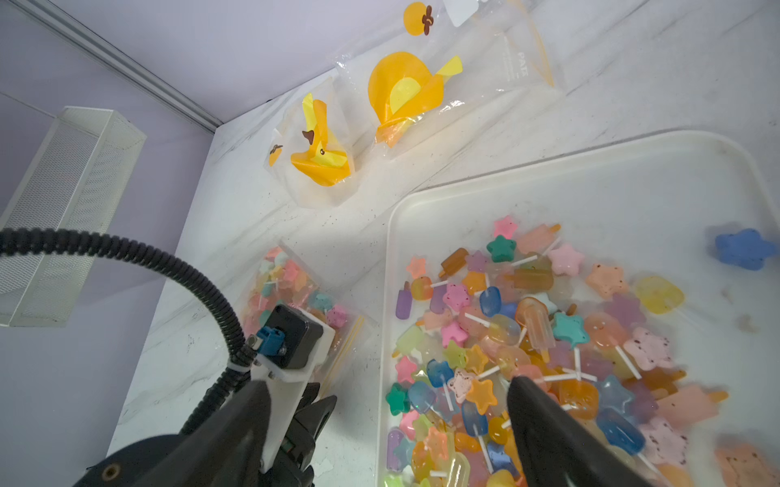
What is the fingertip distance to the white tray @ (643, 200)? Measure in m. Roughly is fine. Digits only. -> 0.23
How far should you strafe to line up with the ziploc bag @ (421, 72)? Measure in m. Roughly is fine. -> right 0.04
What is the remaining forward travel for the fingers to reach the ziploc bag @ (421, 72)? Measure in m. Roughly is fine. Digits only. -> 0.29
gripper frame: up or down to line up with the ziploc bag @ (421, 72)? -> up
